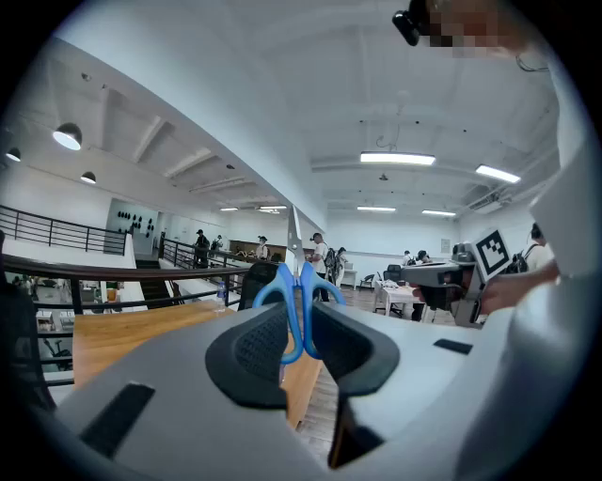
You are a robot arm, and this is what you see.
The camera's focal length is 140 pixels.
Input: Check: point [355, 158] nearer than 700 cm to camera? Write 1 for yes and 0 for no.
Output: 1
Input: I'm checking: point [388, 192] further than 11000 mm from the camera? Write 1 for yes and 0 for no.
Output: 0
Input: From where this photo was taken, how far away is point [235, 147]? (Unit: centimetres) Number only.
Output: 125
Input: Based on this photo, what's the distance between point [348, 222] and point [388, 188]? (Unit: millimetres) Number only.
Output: 2104
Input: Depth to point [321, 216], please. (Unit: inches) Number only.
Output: 193
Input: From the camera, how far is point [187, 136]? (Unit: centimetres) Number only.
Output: 242
